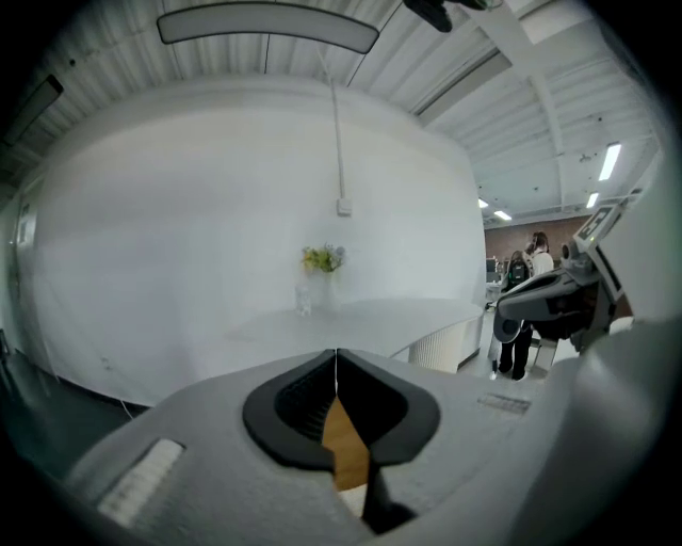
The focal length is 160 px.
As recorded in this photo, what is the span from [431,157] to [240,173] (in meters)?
1.714

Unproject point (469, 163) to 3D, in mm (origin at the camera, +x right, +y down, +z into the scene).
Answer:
(1872, -1550, 1676)

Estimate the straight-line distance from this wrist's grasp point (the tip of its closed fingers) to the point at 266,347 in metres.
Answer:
0.466

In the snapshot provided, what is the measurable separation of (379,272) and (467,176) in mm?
1974

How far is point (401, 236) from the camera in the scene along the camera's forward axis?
1117mm

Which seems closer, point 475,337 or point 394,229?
point 394,229

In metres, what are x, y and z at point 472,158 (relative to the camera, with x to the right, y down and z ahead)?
(2.189, -1.856, 1.856)

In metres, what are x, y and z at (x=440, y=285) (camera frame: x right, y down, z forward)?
(0.907, 0.125, 1.297)

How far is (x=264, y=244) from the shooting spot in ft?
2.609

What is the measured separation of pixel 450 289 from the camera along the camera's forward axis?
136.0 centimetres

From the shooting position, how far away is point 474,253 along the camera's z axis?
5.157ft

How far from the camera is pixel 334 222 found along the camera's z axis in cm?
93.3

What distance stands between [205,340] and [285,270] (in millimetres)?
593

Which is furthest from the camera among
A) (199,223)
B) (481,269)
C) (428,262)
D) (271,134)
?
(481,269)

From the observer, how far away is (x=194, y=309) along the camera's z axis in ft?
2.170

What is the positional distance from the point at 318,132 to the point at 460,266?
175.0 cm

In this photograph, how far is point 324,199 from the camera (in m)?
0.911

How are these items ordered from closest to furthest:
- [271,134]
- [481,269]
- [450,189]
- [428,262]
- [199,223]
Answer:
[199,223] → [271,134] → [428,262] → [450,189] → [481,269]

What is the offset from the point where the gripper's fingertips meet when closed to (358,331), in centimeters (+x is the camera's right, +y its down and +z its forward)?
(6.3, 16.5, 45.4)

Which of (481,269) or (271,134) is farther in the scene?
(481,269)

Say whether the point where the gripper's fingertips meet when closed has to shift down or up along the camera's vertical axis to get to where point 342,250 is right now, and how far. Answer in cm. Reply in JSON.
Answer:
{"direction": "up", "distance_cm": 15.6}

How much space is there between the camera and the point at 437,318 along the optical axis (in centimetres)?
61.9

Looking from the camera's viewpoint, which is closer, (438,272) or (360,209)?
(360,209)

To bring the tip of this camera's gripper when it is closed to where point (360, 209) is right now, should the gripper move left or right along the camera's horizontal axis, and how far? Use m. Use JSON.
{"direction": "right", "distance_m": 0.132}

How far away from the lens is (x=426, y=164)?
127.4 centimetres

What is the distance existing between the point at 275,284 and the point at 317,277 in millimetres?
229

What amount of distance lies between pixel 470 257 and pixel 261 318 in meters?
2.077
